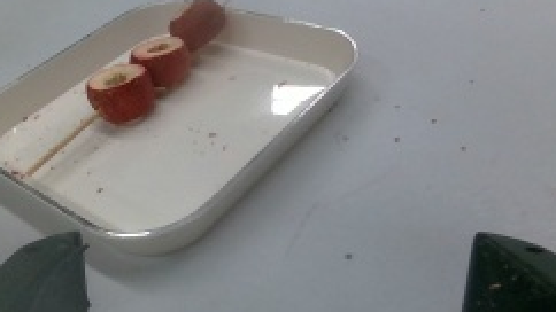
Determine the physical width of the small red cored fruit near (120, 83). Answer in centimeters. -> Roughly 2.9 cm.
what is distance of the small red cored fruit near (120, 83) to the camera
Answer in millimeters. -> About 225 mm.
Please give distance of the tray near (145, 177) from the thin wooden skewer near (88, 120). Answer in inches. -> It comes to 2.3 in.
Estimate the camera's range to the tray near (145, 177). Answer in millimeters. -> Around 208 mm.
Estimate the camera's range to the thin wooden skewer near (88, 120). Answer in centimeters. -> I'd estimate 24.3 cm.
